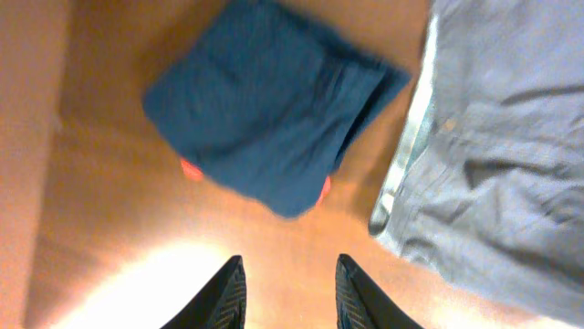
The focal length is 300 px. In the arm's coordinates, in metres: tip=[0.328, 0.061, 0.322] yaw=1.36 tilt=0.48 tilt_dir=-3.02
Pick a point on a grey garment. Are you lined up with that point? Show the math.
Grey garment: at (484, 222)
Where the gripper would land: (332, 188)
Offset right in the image ≈ 0.202 m
Offset up in the image ≈ -0.043 m
Image right, in the arm's axes = (cos(yaw), sin(yaw)) = (cos(1.36), sin(1.36)) = (0.209, 0.978)
Image up, in the arm's axes = (-sin(yaw), cos(yaw)) = (-0.978, 0.209)
Move = offset right × image right + offset up × image up = 0.202 × (0.209, 0.978) + (-0.043) × (-0.978, 0.209) = (0.084, 0.189) m
New position = tip + move = (0.328, 0.061) + (0.084, 0.189) = (0.412, 0.250) m
Distance to move = √(0.084² + 0.189²) = 0.207 m
Lined up (within 0.02 m)? 0.207 ≥ 0.02, so no
